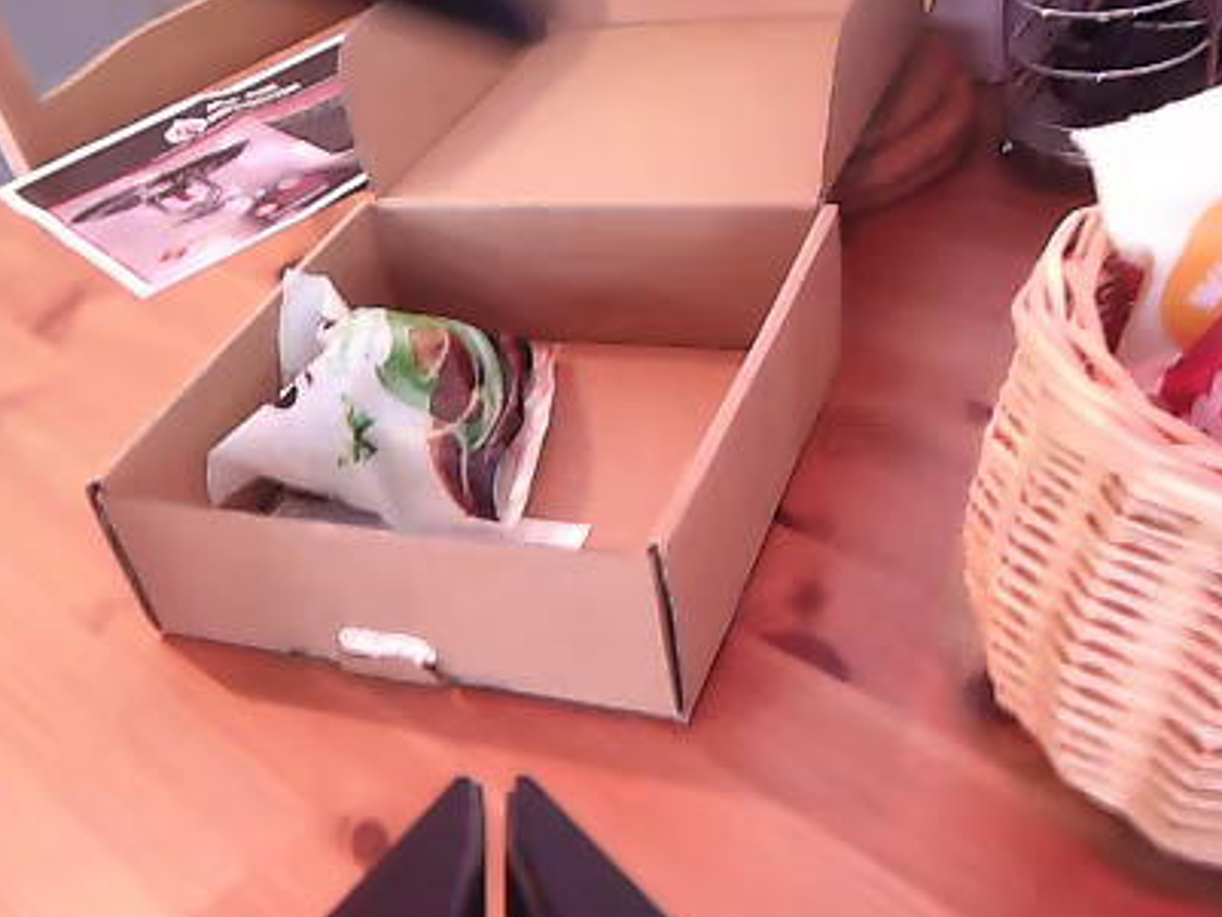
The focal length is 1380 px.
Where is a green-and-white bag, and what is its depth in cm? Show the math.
Location: (406, 418)
Endpoints: (280, 392), (539, 462)
Apparent span = sqrt((539 - 280)**2 + (462 - 392)**2) = 268 px
Actual span ~ 9.1 cm
Distance from the camera = focal length * actual span / apparent span = 1380 * 9.1 / 268 = 46.9 cm
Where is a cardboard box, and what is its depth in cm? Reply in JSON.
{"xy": [483, 601], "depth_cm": 38.8}
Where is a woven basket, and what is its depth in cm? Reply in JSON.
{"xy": [1183, 616], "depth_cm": 27.1}
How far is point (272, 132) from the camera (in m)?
0.831
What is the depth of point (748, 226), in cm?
50.6
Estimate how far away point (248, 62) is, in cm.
97.9
